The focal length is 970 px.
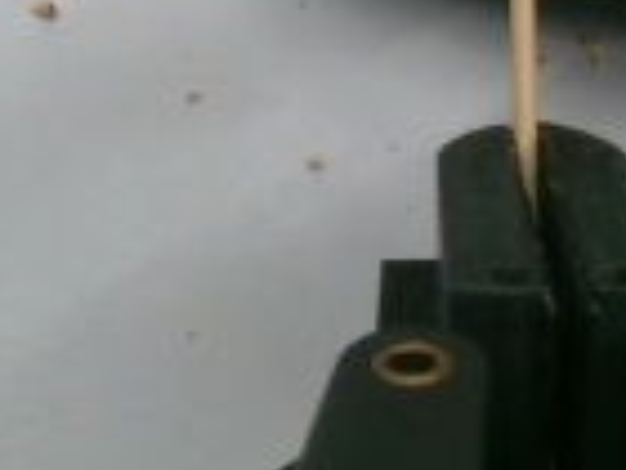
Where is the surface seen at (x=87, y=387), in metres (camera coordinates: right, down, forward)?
(-0.030, 0.020, 0.139)

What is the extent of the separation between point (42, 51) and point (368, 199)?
0.202 feet

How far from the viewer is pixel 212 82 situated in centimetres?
16.6

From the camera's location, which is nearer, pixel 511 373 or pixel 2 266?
pixel 511 373

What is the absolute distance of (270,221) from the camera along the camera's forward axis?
0.15 m

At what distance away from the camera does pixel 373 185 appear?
6.13 inches

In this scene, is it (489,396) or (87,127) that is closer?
(489,396)

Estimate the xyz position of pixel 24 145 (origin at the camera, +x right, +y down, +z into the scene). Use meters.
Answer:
(-0.045, -0.014, 0.159)

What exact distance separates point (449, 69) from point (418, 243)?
36mm

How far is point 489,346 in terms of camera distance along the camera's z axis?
7.5 cm

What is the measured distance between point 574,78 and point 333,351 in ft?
0.22

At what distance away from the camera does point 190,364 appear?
0.14m

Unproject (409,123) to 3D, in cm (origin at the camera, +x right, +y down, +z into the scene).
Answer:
(1.6, -1.9, 16.2)

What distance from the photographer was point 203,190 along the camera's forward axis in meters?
0.15

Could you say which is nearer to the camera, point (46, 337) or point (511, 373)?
point (511, 373)

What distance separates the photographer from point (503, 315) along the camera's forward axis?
74 millimetres

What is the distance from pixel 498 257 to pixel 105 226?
0.09m

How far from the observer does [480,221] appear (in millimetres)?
82

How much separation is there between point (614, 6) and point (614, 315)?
4.81 inches

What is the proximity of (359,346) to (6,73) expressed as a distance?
112mm

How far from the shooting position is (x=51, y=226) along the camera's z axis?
0.496 feet
